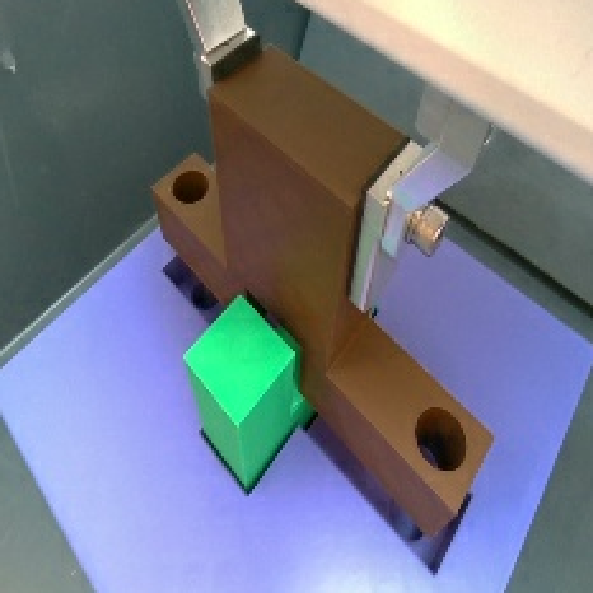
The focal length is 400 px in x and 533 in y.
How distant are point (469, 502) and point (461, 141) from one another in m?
0.14

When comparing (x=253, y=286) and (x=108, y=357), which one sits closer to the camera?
(x=253, y=286)

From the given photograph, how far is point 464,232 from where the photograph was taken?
0.33 metres

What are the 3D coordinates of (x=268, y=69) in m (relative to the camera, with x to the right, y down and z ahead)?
(-0.009, -0.057, 0.132)

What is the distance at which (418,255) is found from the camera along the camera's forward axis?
0.24m

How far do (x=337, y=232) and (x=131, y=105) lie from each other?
0.24m

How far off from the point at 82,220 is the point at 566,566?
1.131 ft

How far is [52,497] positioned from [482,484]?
0.20 metres

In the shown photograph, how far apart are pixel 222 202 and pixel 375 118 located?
0.203 ft

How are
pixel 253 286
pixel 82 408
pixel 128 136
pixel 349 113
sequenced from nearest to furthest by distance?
pixel 349 113, pixel 253 286, pixel 82 408, pixel 128 136

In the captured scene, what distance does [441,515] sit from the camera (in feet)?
0.48

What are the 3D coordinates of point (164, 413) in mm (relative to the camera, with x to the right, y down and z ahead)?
(-66, 43, 193)

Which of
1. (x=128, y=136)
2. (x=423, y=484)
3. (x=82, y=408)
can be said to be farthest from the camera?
(x=128, y=136)

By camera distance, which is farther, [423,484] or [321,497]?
[321,497]

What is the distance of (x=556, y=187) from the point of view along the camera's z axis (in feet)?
0.97

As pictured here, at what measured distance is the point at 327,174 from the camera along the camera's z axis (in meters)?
0.11

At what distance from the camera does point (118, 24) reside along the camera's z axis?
0.27 metres

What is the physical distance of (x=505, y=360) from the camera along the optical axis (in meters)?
0.21

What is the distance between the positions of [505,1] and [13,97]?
0.27m

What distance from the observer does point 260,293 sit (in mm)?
166

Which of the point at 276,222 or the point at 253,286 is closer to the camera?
the point at 276,222

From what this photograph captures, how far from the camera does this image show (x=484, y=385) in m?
0.21

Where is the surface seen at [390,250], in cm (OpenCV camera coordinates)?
(2.6, -1.0, 11.2)
